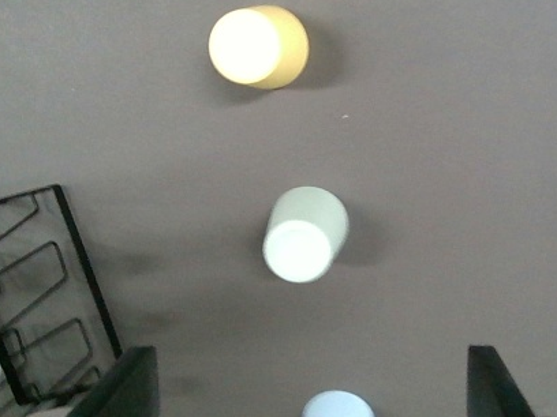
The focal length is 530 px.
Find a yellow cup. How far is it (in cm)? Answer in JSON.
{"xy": [258, 44], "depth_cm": 40.5}
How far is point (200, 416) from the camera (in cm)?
58.6
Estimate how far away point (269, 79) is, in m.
0.433
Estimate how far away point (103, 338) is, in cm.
56.8
